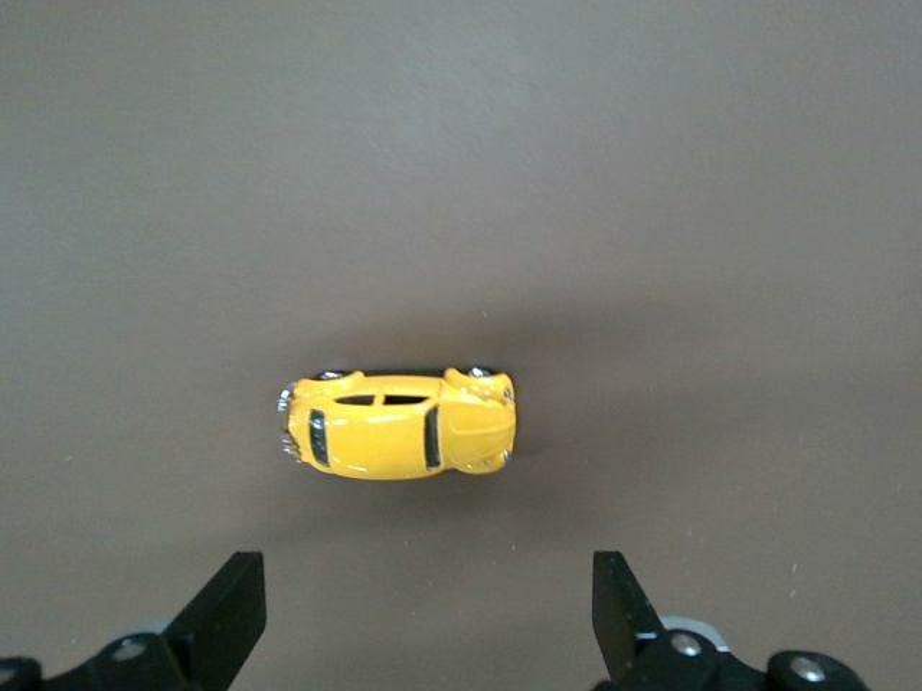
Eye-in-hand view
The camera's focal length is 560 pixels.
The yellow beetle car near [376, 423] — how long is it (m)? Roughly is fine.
0.11 meters.

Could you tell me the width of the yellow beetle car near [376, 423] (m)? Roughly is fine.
0.05 meters.

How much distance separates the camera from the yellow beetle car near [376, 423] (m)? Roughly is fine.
0.24 meters.

